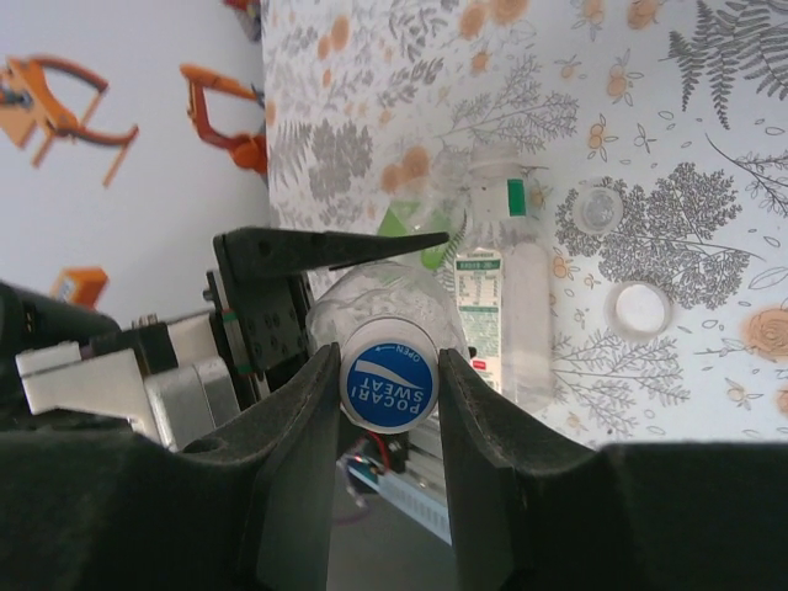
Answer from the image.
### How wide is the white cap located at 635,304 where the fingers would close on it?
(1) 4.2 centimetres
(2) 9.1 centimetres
(1) 4.2 centimetres

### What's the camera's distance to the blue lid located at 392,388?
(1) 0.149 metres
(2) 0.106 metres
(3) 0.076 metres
(2) 0.106 metres

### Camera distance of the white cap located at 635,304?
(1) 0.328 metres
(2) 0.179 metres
(1) 0.328 metres

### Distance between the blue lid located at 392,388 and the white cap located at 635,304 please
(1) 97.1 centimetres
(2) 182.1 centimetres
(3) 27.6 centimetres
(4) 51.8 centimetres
(3) 27.6 centimetres

